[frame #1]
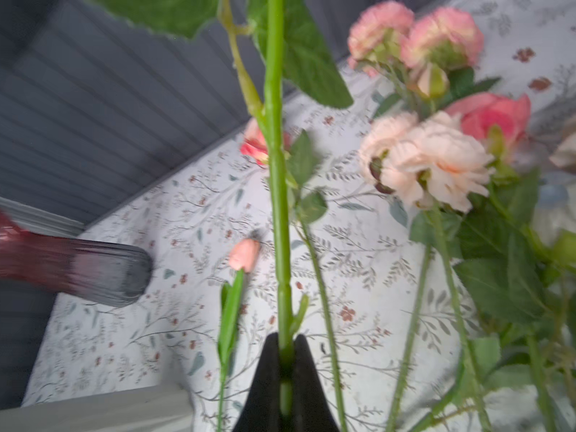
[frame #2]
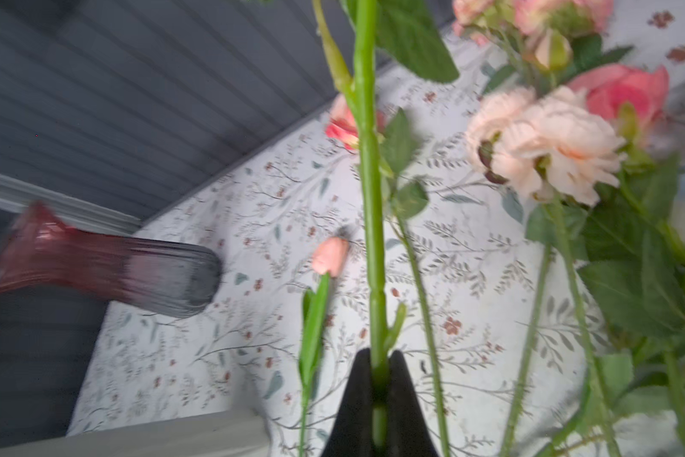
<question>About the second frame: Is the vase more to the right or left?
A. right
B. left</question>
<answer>B.</answer>
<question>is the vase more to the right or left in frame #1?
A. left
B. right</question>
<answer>A.</answer>
